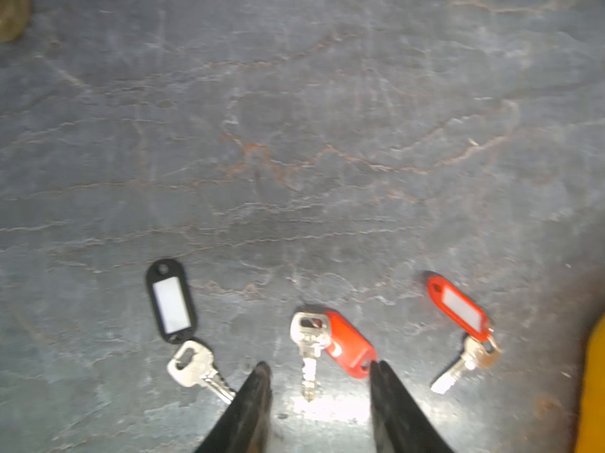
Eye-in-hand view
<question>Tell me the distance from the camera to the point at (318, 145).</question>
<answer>166 millimetres</answer>
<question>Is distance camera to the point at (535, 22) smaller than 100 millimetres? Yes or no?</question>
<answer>no</answer>
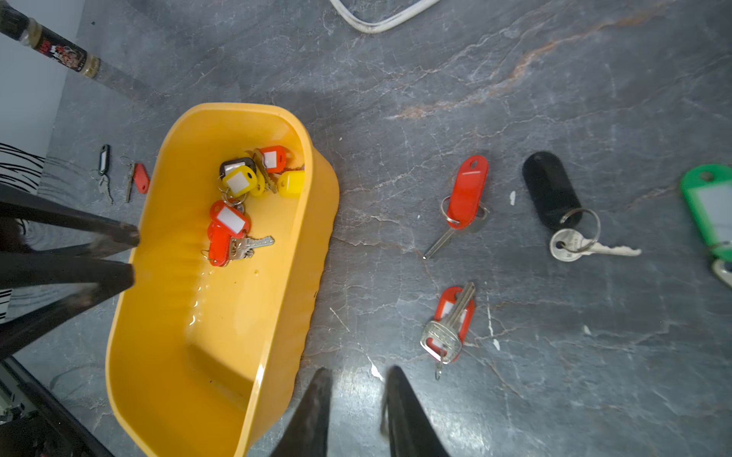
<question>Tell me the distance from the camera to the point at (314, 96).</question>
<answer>248 millimetres</answer>
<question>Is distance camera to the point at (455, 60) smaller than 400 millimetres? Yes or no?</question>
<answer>yes</answer>
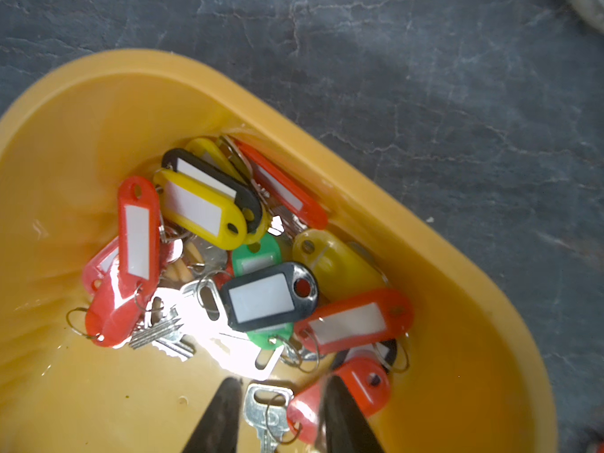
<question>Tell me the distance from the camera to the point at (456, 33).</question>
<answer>128 millimetres</answer>
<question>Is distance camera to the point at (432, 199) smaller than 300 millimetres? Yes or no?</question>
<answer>yes</answer>
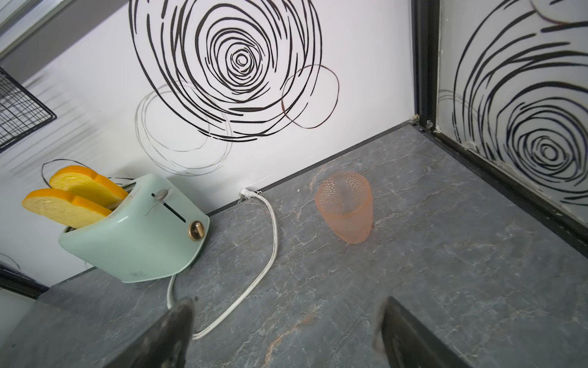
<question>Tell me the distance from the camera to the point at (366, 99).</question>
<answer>421 millimetres</answer>
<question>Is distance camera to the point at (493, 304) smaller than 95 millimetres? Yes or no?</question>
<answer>no</answer>
